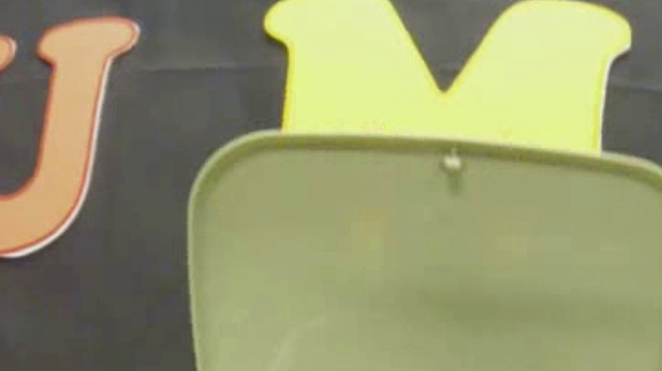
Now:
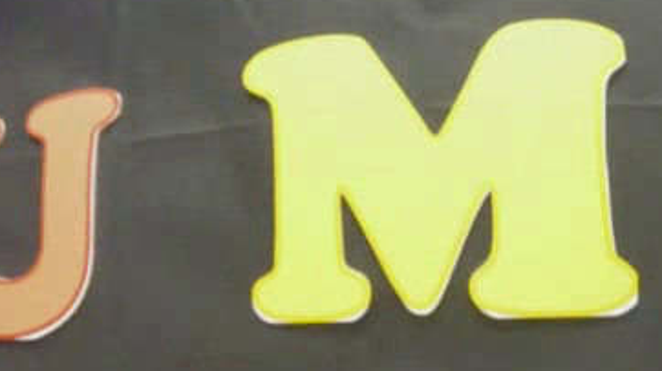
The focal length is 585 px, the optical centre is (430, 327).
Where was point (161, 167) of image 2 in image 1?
[170, 98]
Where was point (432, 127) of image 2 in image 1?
[441, 86]
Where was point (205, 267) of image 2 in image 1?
hidden
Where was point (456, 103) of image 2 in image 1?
[466, 67]
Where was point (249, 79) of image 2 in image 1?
[270, 23]
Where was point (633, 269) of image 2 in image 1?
hidden
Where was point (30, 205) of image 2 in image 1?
[31, 125]
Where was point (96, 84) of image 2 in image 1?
[115, 15]
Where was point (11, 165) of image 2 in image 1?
[18, 85]
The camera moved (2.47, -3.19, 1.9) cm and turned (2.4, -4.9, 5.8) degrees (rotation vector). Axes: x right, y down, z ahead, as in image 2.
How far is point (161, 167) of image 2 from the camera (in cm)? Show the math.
Same point in image 1: (170, 98)
Lens distortion: too large to triangulate
Depth by eye ≈ 50.0 cm
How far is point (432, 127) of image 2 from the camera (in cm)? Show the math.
Same point in image 1: (441, 86)
Lens distortion: too large to triangulate
Depth by eye ≈ 46.8 cm
